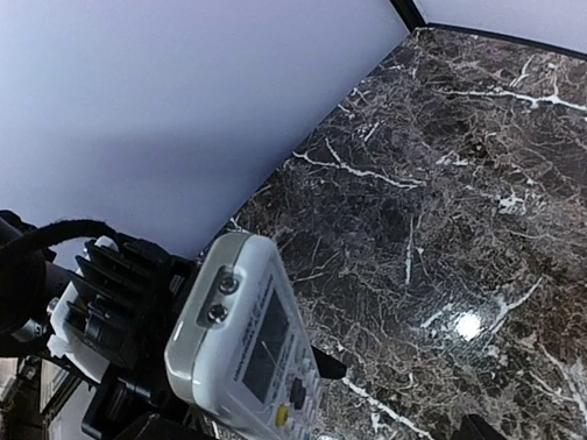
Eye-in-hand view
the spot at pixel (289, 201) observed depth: 63.0 centimetres.
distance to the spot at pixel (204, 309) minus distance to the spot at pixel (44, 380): -83.4 centimetres.
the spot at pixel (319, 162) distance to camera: 63.7 centimetres.
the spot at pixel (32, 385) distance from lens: 106.4 centimetres.
